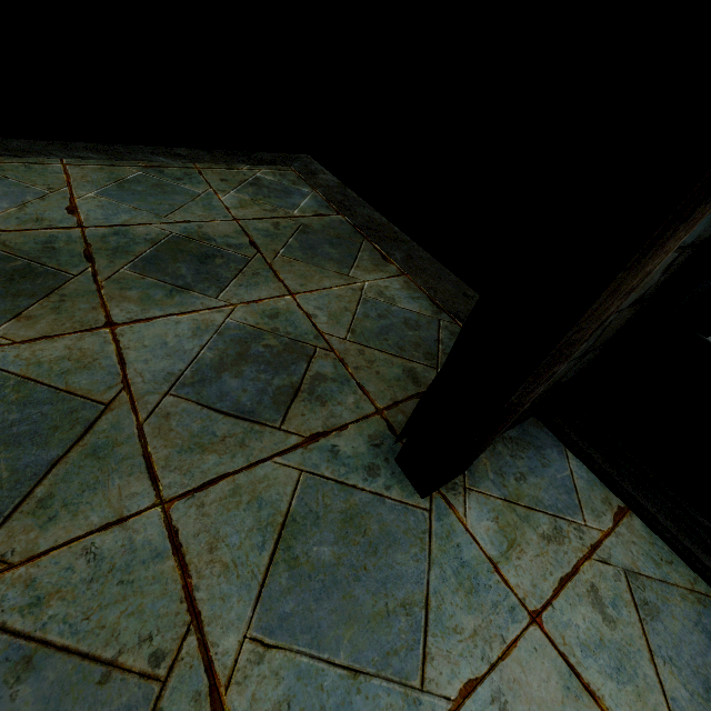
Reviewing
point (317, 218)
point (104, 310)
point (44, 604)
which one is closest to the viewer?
point (44, 604)

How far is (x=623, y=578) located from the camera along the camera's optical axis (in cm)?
180

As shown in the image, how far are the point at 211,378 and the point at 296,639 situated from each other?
4.37ft

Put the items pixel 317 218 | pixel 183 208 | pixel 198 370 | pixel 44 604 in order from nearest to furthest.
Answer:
pixel 44 604, pixel 198 370, pixel 183 208, pixel 317 218

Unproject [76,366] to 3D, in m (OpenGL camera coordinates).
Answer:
(-1.50, -0.06, -1.91)

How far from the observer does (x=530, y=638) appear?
1512mm

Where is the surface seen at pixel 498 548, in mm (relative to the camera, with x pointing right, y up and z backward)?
(704, -950, -1753)

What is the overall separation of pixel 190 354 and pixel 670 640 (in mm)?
2823

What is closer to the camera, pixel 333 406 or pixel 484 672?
pixel 484 672

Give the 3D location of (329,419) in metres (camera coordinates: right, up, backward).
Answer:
(-0.15, -0.37, -2.05)

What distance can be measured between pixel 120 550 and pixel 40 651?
326 mm

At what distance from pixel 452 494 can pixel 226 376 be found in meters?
1.44

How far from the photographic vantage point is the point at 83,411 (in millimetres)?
1747

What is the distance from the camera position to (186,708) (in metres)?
1.14

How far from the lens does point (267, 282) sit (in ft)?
9.25

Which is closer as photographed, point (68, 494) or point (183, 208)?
point (68, 494)

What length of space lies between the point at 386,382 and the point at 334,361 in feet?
1.21

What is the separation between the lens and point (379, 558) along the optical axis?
1.59 metres

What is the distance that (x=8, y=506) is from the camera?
1409 mm

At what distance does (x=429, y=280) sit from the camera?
10.9 ft

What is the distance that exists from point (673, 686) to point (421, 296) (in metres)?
2.69

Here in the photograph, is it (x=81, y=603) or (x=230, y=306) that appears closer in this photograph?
(x=81, y=603)

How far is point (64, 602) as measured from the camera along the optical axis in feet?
4.11
